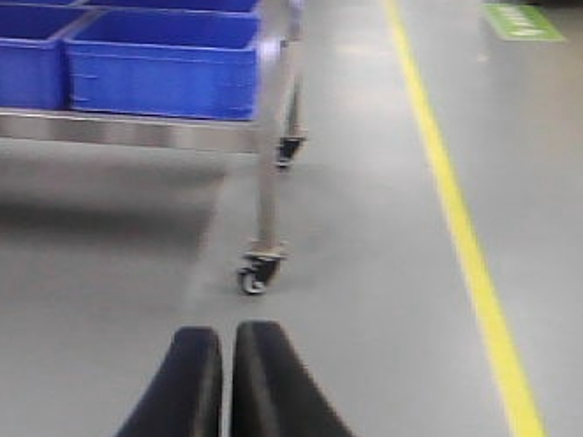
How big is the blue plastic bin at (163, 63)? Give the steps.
Physical size ≈ 39.9 cm
Edges: (70, 59), (256, 68)
Apparent size = √((256 − 70)² + (68 − 59)²) = 186 px
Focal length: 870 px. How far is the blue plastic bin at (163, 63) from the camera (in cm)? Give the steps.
Distance = focal length × physical size / apparent size = 870 × 39.9 / 186 = 186.6 cm
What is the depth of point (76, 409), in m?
1.594
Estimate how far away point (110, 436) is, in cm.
153.5
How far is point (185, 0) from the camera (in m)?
2.212
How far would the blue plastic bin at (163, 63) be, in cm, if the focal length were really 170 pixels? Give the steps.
Distance = focal length × physical size / apparent size = 170 × 39.9 / 186 = 36.5 cm
